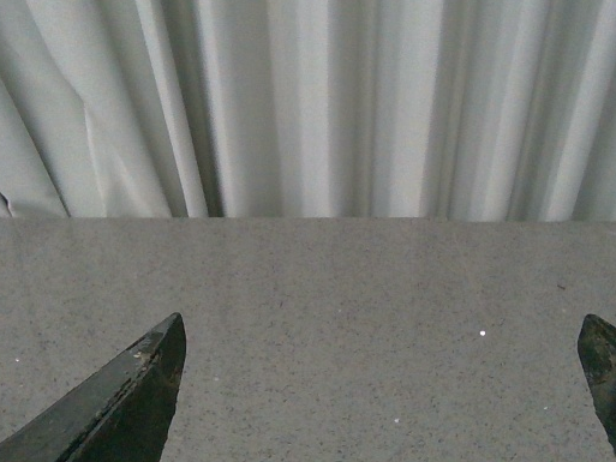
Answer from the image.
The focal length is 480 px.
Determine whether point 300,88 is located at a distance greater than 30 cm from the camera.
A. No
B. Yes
B
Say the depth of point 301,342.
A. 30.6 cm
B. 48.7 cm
B
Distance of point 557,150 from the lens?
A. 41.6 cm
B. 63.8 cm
B
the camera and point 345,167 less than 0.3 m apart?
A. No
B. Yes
A
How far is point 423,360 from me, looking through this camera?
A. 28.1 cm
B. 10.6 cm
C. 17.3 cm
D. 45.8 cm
D
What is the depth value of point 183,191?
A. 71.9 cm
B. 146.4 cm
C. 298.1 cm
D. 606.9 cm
A
